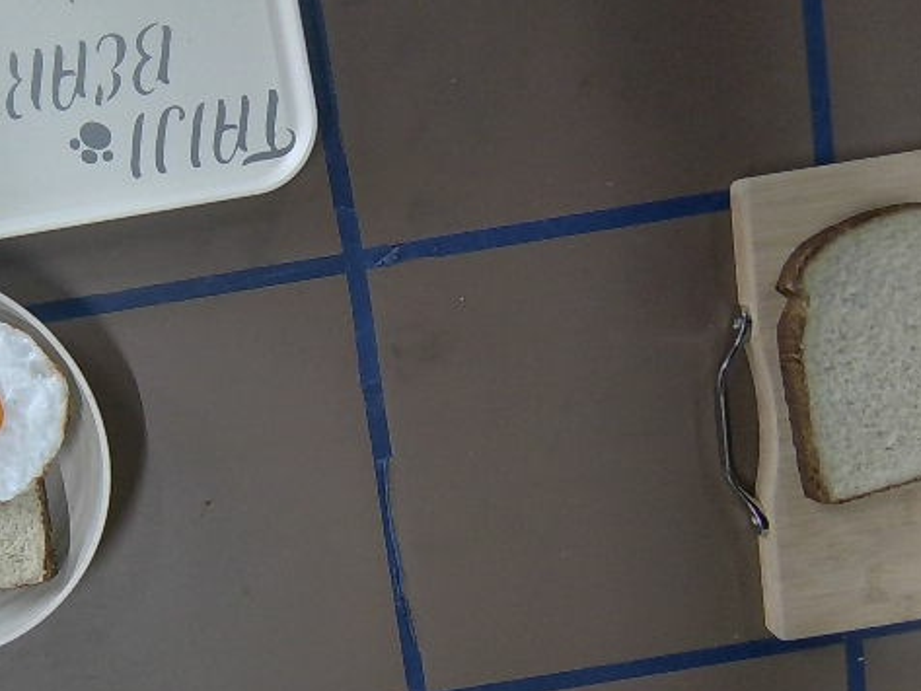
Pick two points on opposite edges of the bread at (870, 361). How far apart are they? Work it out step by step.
Real span ≈ 13.7 cm
Edge pixels: (870, 211), (870, 493)
Apparent span = 493 - 211 = 282 px
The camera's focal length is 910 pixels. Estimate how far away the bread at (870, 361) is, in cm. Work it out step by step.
Depth = focal length · real span / apparent span = 910 · 13.7 / 282 = 44.2 cm
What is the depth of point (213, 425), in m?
0.46
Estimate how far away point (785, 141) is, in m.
0.44
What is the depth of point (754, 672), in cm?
49.0
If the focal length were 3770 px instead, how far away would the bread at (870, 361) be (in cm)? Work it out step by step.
Depth = focal length · real span / apparent span = 3770 · 13.7 / 282 = 183.2 cm
